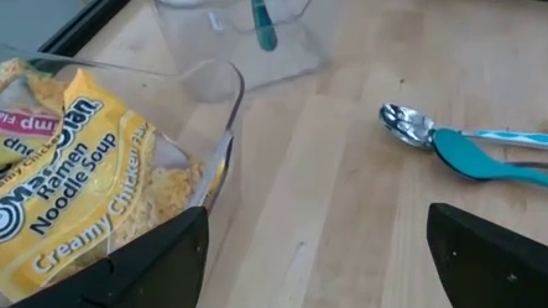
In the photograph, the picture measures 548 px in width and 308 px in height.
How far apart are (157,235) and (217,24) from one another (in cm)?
32.6

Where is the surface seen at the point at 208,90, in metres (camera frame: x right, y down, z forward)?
(-0.061, -0.059, 0.373)

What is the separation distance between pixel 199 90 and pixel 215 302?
197 millimetres

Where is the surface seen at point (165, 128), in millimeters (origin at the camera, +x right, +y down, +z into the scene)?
(-94, -22, 346)

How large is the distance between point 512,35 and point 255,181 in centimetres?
32.6

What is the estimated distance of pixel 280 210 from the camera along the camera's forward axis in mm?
293

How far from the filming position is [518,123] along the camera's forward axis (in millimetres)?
342

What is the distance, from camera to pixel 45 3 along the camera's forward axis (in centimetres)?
205.8

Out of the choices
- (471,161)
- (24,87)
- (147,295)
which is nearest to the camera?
(147,295)

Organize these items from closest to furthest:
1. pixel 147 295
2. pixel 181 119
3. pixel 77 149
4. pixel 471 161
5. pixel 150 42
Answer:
pixel 147 295 < pixel 77 149 < pixel 471 161 < pixel 181 119 < pixel 150 42

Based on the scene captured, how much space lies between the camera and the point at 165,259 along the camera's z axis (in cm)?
7.8

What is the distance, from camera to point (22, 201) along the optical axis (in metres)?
0.21

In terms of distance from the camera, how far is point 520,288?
0.232ft

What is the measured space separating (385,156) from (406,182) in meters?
0.03

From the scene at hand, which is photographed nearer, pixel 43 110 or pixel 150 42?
pixel 43 110

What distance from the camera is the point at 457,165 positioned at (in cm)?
29.9

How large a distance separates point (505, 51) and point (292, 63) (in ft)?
0.72

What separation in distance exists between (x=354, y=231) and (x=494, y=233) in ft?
0.66

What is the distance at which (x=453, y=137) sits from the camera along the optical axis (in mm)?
313

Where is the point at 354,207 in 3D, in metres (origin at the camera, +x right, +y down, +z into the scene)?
(0.059, 0.039, 0.294)

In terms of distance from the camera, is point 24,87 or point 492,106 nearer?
point 24,87

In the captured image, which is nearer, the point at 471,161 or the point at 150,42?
the point at 471,161

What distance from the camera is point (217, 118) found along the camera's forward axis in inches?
13.84
